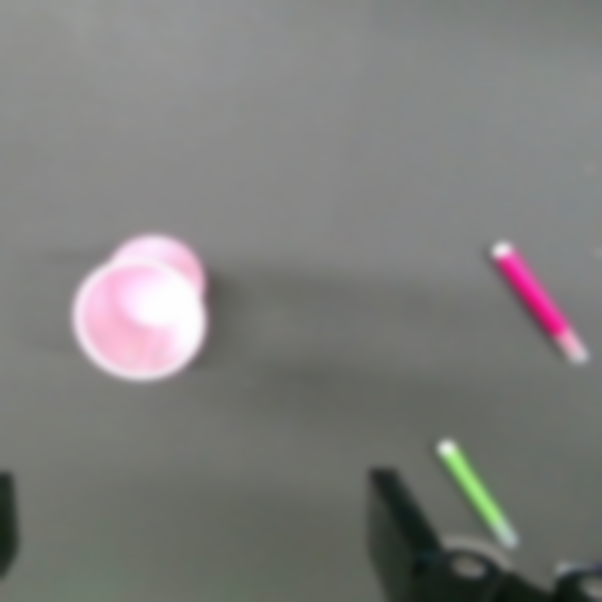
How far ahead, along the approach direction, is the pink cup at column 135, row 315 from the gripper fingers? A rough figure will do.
343 millimeters.

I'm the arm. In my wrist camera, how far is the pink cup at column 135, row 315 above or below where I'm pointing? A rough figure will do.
Up by 5 millimeters.

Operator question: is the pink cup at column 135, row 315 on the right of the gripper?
No.

